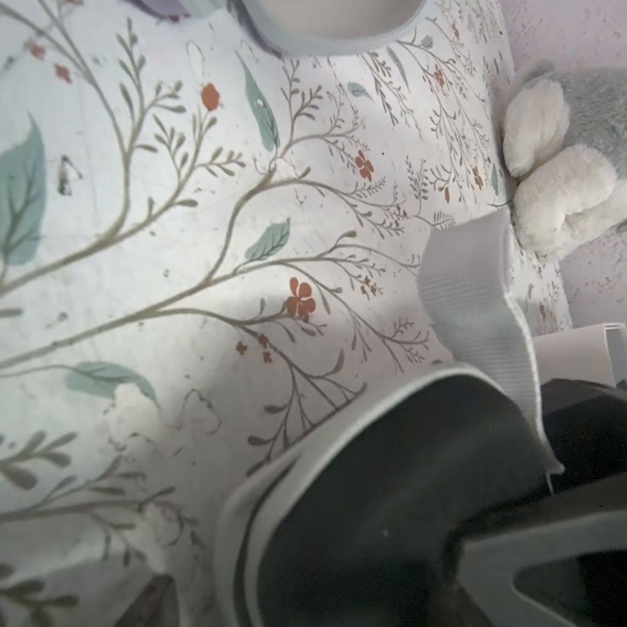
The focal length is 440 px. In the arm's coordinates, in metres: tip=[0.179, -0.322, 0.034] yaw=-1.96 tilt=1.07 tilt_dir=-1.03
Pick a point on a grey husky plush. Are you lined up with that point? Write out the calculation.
Grey husky plush: at (587, 122)
Spot straight below the gripper: (313, 594)
Offset right in the picture: about 0.301 m
Offset up in the picture: about 0.303 m
Picture right, in the arm's axes = (cos(yaw), sin(yaw)) = (cos(-1.96), sin(-1.96)) = (-0.379, -0.925)
Picture up, in the arm's axes = (-sin(yaw), cos(yaw)) = (0.925, -0.379)
Move = offset right * picture right + offset up * picture up = 0.301 * (-0.379, -0.925) + 0.303 * (0.925, -0.379) = (0.166, -0.393) m
New position = tip + move = (0.179, -0.322) + (0.166, -0.393) = (0.345, -0.715) m
Distance to move = sqrt(0.166^2 + (-0.393)^2) = 0.427 m
Lined up (within 0.02 m)? 0.427 >= 0.02, so no
